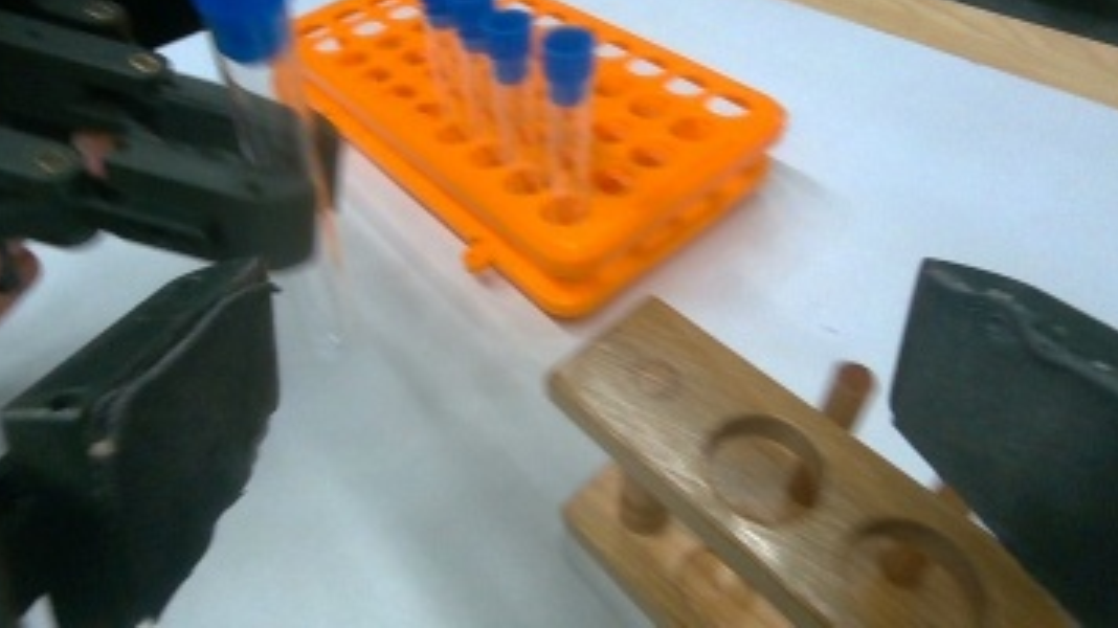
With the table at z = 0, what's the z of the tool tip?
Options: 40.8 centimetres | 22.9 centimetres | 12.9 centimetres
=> 12.9 centimetres
